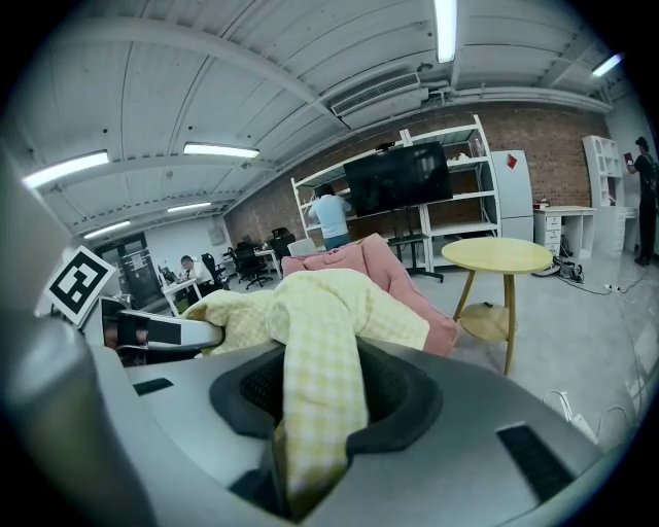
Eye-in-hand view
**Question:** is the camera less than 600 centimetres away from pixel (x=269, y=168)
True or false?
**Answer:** true

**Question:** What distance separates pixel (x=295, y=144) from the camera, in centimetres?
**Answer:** 286.5 centimetres, roughly.

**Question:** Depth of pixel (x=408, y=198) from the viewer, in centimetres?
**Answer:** About 169.7 centimetres from the camera.

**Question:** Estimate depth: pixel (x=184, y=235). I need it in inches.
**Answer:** Around 166.8 inches.

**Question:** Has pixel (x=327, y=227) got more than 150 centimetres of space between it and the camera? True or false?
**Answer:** true

